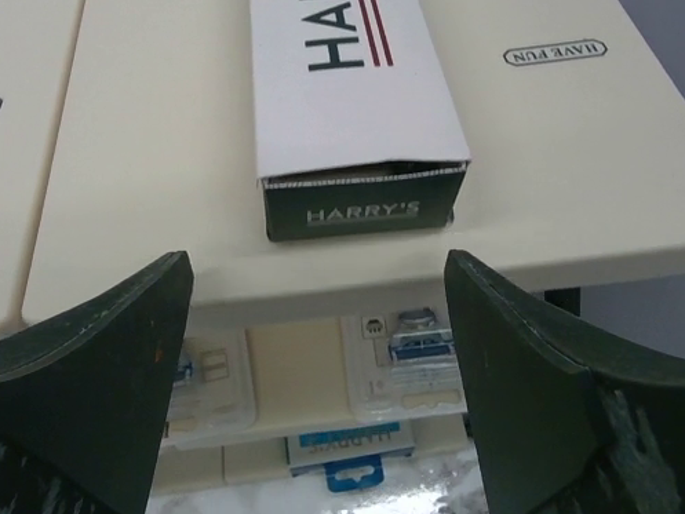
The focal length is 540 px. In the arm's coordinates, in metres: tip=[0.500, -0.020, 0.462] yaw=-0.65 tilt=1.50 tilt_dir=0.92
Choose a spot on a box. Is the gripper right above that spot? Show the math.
Box: pixel (364, 152)
Where the gripper would land: (317, 280)
Error right in the image ≈ 0.012 m
Error up in the image ≈ 0.018 m
Image right, in the arm's axes = (cos(yaw), sin(yaw)) = (cos(-0.65), sin(-0.65)) = (0.796, -0.605)
Image up, in the arm's axes = (-sin(yaw), cos(yaw)) = (0.605, 0.796)
Move = error right × image right + error up × image up = 0.012 × (0.796, -0.605) + 0.018 × (0.605, 0.796) = (0.020, 0.007) m
New position = tip + move = (0.500, -0.020) + (0.020, 0.007) = (0.520, -0.013) m
Length of the move = √(0.020² + 0.007²) = 0.021 m
Lined up (within 0.02 m)? 0.021 ≥ 0.02, so no
